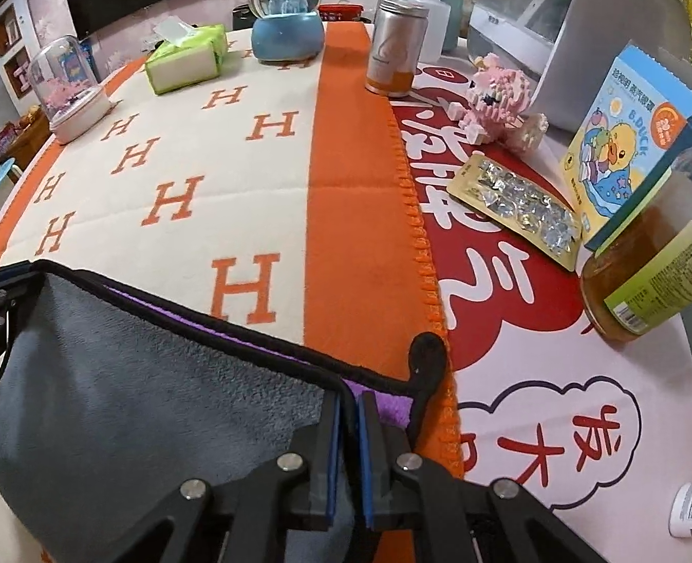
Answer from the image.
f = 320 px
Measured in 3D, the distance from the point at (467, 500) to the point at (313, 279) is 142 mm.
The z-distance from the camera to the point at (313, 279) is 182 mm.
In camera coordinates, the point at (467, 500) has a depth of 61 mm.
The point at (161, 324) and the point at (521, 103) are 316 mm apart.
